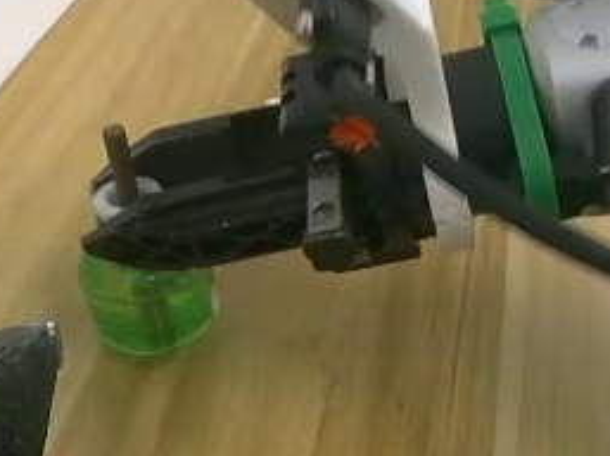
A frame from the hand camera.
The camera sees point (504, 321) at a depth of 35.6 cm.
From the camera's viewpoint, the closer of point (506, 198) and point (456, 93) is point (506, 198).
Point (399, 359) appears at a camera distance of 33.9 cm.
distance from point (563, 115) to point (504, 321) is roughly 12.6 cm
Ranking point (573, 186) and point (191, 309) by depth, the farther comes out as point (191, 309).
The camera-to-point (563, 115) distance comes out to 24.9 cm.
